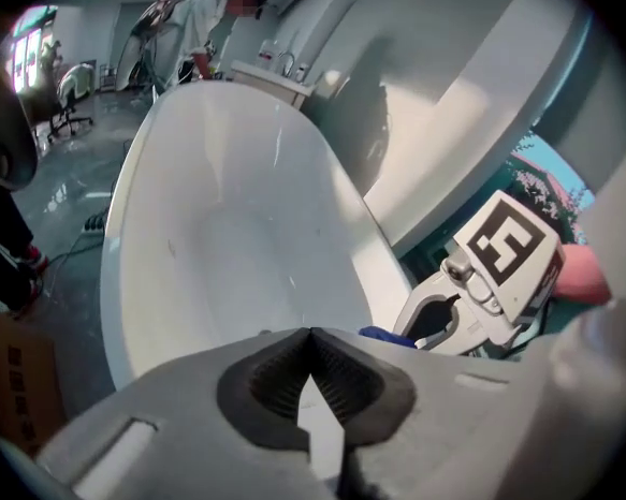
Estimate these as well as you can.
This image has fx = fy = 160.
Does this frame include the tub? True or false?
True
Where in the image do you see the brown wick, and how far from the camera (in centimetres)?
This photo doesn't show any brown wick.
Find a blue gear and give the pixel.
This image doesn't seem to have a blue gear in it.
